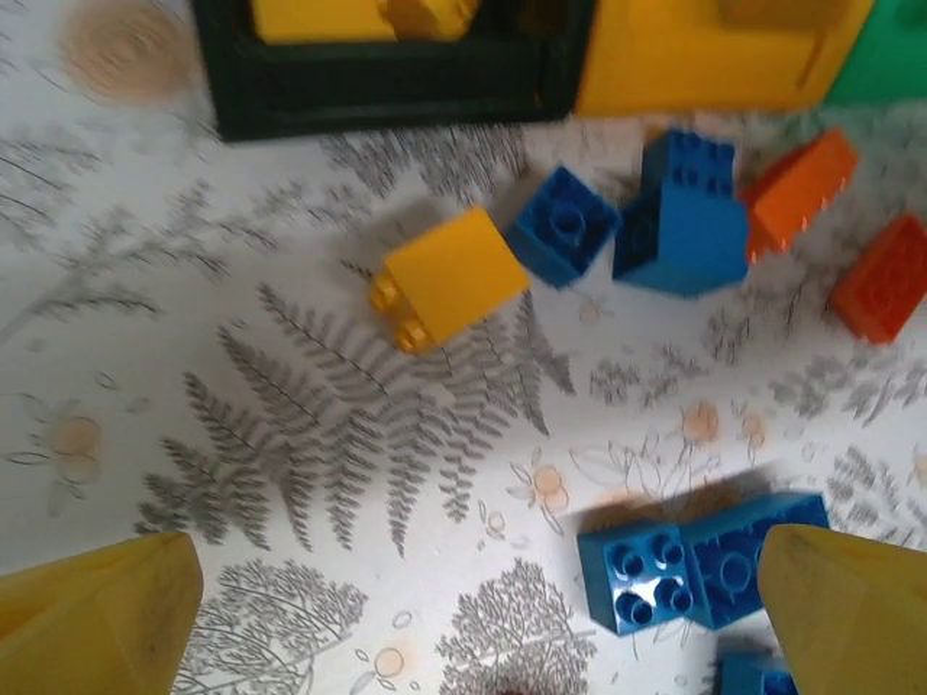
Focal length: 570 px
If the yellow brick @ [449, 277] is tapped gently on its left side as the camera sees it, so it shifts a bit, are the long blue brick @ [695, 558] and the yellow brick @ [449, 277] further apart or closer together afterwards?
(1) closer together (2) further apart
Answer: (1)
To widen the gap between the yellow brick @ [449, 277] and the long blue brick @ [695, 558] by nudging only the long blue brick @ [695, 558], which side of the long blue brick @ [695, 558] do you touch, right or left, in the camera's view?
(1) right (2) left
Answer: (2)
